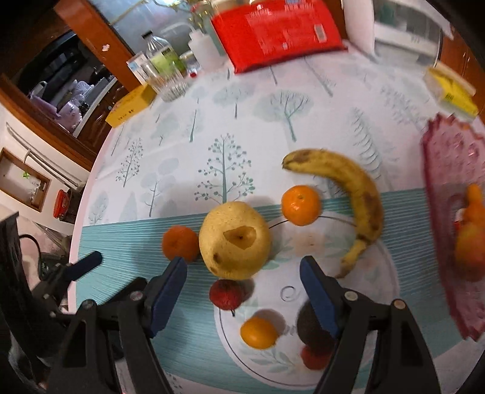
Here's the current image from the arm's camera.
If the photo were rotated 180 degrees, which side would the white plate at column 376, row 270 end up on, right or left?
Left.
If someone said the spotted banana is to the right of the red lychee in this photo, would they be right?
Yes.
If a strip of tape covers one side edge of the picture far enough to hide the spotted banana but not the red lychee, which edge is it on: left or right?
Right.
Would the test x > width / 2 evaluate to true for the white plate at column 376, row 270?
Yes.
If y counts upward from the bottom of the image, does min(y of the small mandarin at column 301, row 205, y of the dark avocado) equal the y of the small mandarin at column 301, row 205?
No.
